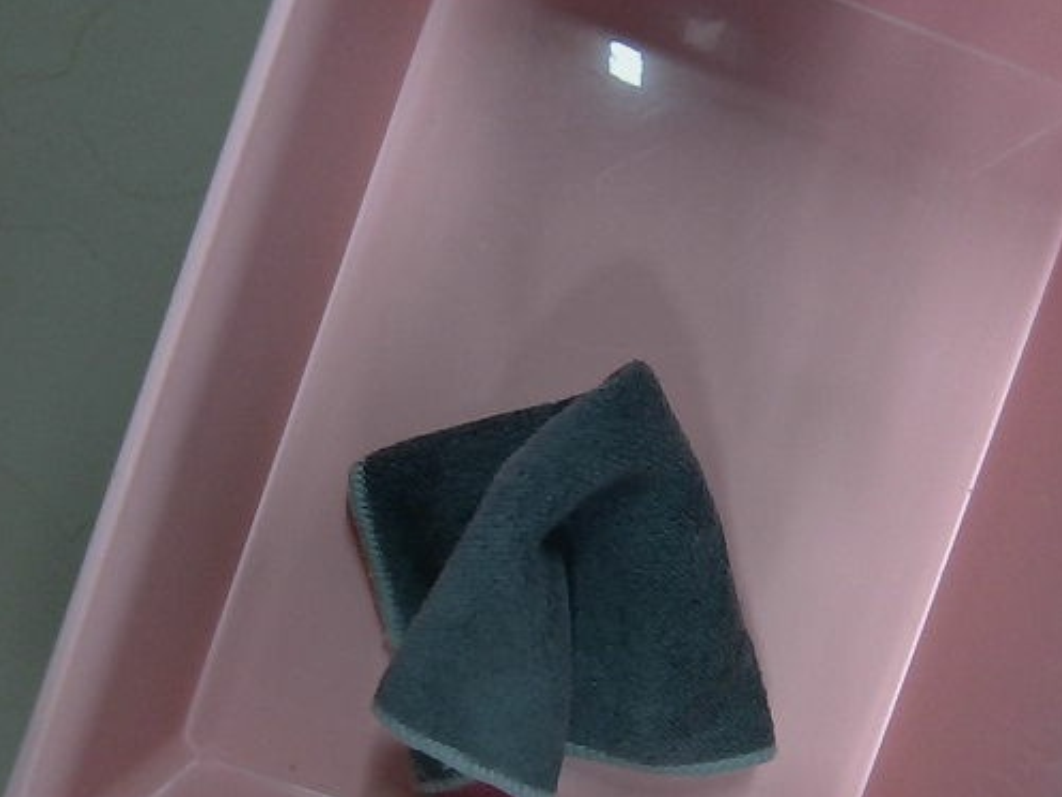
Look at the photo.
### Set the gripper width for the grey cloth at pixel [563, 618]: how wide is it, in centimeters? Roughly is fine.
~10 centimeters

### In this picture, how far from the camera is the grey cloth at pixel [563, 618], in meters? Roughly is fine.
~0.28 meters

